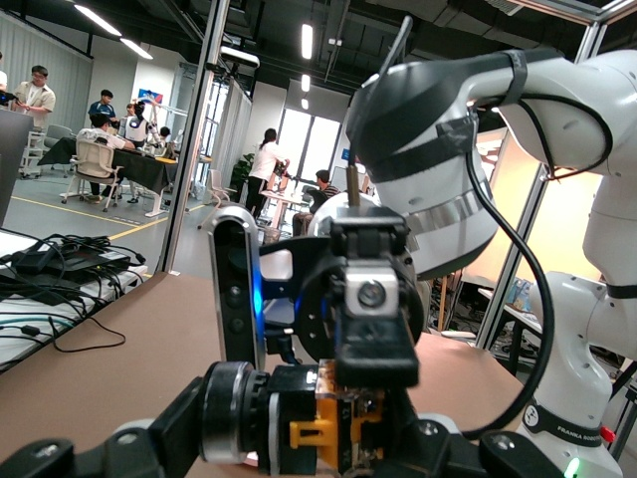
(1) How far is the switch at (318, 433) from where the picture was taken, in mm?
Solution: Approximately 126 millimetres.
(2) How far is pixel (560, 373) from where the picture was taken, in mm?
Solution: Estimated at 711 millimetres.
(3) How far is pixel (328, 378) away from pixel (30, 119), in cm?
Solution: Around 126.9 centimetres, point to point.
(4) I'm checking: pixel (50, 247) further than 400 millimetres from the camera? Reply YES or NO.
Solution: YES.
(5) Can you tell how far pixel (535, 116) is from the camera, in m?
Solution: Depth: 0.423 metres.
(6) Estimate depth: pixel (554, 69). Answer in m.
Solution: Somewhere near 0.399 metres.
